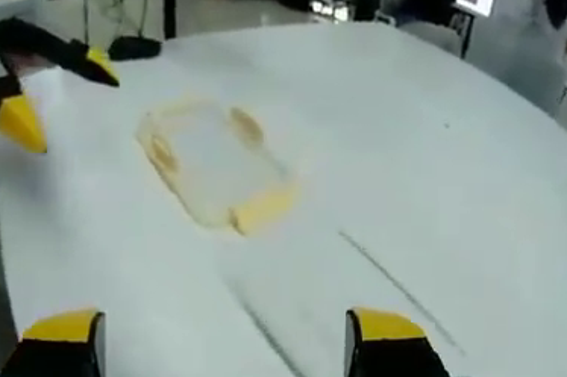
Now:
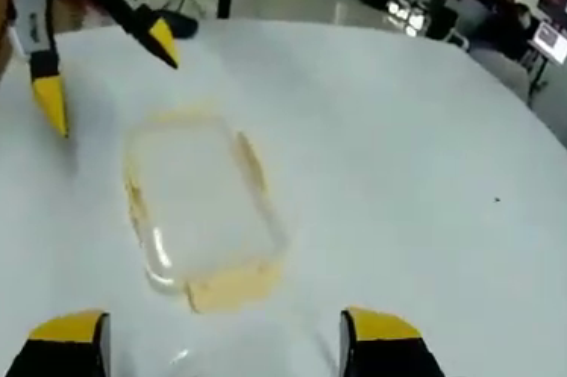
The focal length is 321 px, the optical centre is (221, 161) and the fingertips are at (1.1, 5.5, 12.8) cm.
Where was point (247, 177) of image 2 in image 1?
[248, 138]
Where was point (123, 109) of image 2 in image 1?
[123, 121]
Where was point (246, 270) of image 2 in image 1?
[271, 196]
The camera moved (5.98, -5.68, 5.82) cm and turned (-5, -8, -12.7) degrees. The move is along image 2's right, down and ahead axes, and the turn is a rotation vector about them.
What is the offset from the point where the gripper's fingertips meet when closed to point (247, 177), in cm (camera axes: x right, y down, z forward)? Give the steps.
Same point in image 1: (248, 138)
Lens distortion: small
Corrected for the turn = (248, 138) rotated by (5, 8, 12.7) degrees = (302, 121)
Disparity in y = 121 - 177 = -56 px
Pixels from centre = 121 - 161 = -40 px
Depth = (focal length × move down - pixels from centre × move ahead) / disparity = (321 × (-5.68) - (-40) × 5.82) / (-56) = (-1823.28 - (-232.8)) / (-56) = -1590.48 / (-56) = 28.4 cm
Right of the camera = (x - centre x) × depth / focal length = (247 - 221) × 28.4 / 321 = 2.3 cm
Down from the camera = (y - centre y) × depth / focal length = (177 - 161) × 28.4 / 321 = 1.4 cm
Offset = (right, down, depth) - fingertips = (2.3, 1.4, 28.4) - (1.1, 5.5, 12.8) = (1.2, -4.1, 15.6) cm
Between the fingers? no
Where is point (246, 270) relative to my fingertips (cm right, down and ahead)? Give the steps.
Same point in image 1: (271, 196)
Lens distortion: small
Corrected for the turn = (271, 196) rotated by (5, 8, 12.7) degrees = (311, 184)
Disparity in y = 184 - 270 = -86 px
Pixels from centre = 184 - 161 = 23 px
Depth = (focal length × move down - pixels from centre × move ahead) / disparity = (321 × (-5.68) - 23 × 5.82) / (-86) = (-1823.28 - 133.86) / (-86) = -1957.14 / (-86) = 22.8 cm
Right of the camera ≈ 1.8 cm
Down from the camera ≈ 8.0 cm
Offset = (right, down, depth) - fingertips = (1.8, 8.0, 22.8) - (1.1, 5.5, 12.8) = (0.7, 2.5, 10.0) cm
Between the fingers? no
